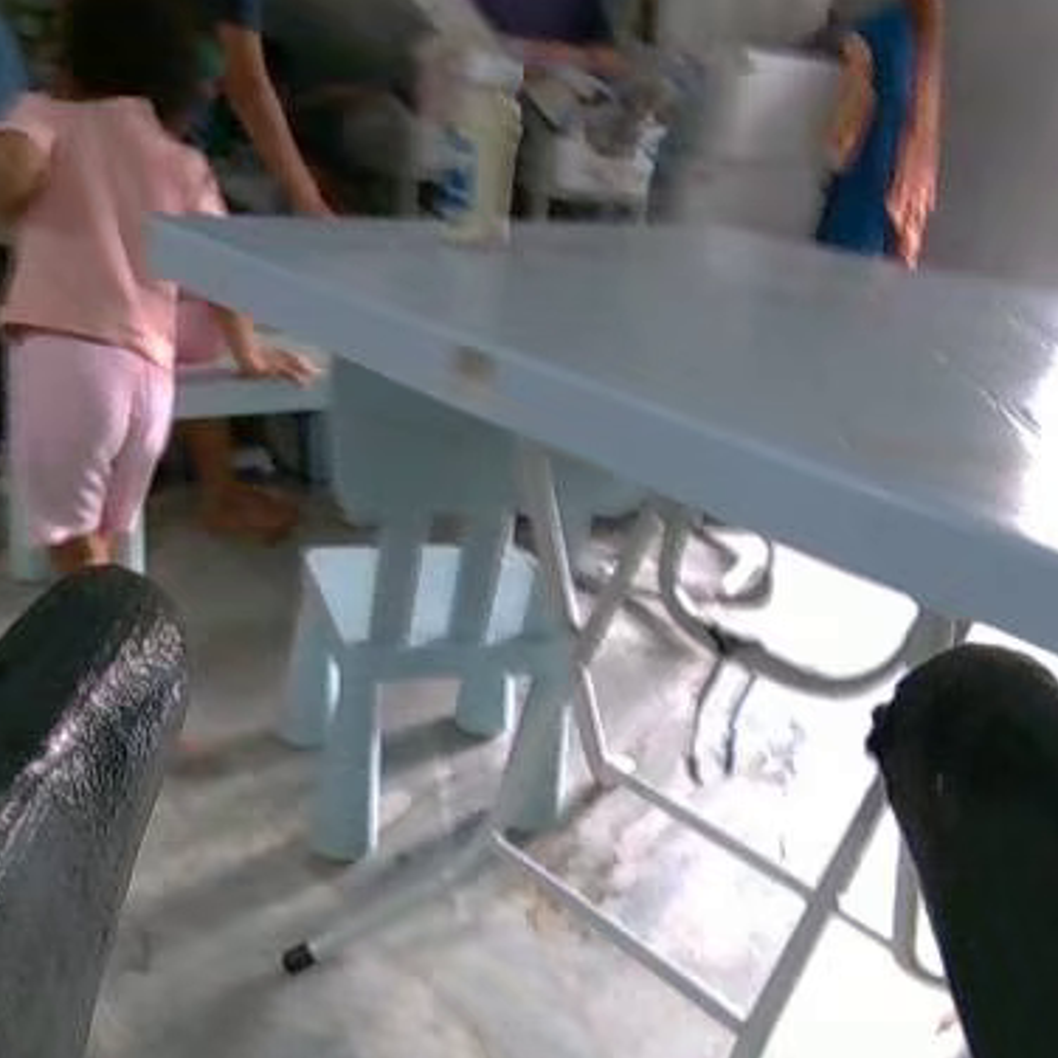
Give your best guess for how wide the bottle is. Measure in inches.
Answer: 2.3 inches
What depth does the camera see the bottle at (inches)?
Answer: 34.8 inches
